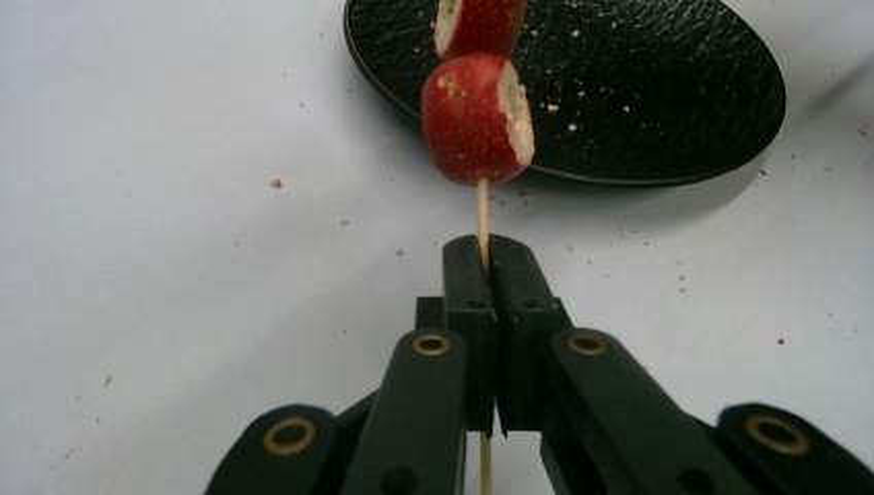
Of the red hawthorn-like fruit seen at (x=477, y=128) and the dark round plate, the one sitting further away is the dark round plate.
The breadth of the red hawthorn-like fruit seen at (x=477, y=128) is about 2 cm.
